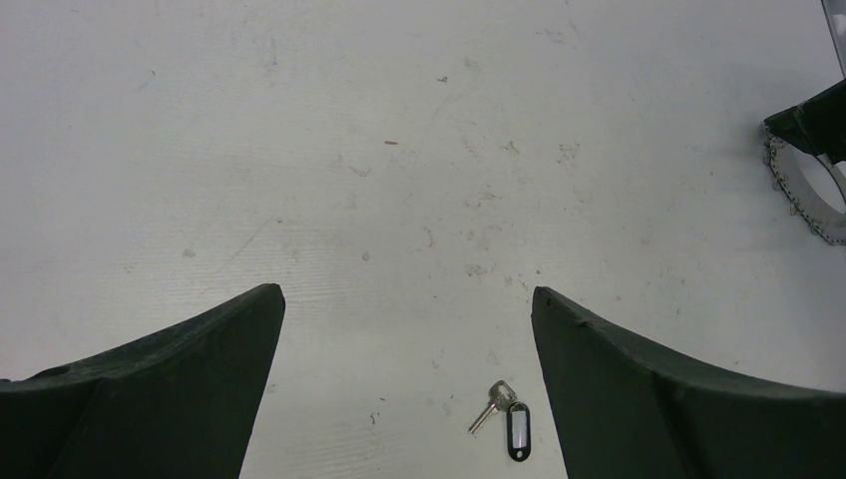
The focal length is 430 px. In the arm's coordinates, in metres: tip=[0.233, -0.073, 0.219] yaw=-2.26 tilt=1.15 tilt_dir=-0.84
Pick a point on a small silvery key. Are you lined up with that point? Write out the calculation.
Small silvery key: at (503, 396)
Spot straight below the gripper: (334, 325)
Error right in the image ≈ 0.149 m
Error up in the image ≈ -0.058 m
Image right, in the arm's axes = (cos(yaw), sin(yaw)) = (cos(-2.26), sin(-2.26)) = (-0.636, -0.772)
Image up, in the arm's axes = (-sin(yaw), cos(yaw)) = (0.772, -0.636)
Move = error right × image right + error up × image up = 0.149 × (-0.636, -0.772) + (-0.058) × (0.772, -0.636) = (-0.140, -0.078) m
Goal = tip + move = (0.233, -0.073) + (-0.140, -0.078) = (0.093, -0.151) m
Distance to move = √((-0.140)² + (-0.078)²) = 0.160 m
Lined up (within 0.02 m)? 0.160 ≥ 0.02, so no
